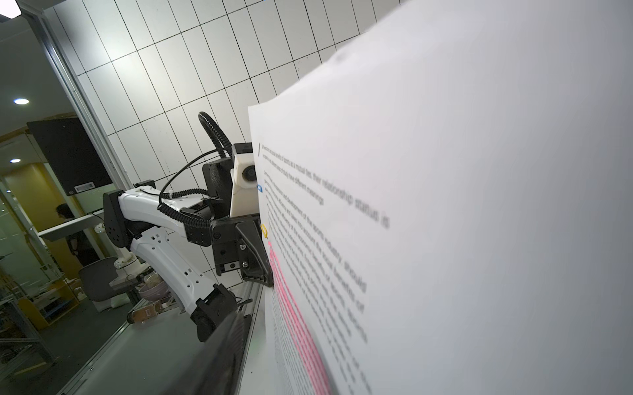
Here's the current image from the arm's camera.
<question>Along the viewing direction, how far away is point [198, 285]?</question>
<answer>Point [198, 285] sits 48.4 centimeters from the camera.</answer>
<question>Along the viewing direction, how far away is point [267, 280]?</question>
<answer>Point [267, 280] sits 21.8 centimeters from the camera.</answer>
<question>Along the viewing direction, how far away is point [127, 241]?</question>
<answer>Point [127, 241] sits 46.5 centimeters from the camera.</answer>
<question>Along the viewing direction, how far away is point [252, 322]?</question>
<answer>Point [252, 322] sits 59.9 centimeters from the camera.</answer>
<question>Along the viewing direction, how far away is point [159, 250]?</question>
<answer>Point [159, 250] sits 48.2 centimeters from the camera.</answer>
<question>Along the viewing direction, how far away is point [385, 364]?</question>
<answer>Point [385, 364] sits 5.8 centimeters from the camera.</answer>
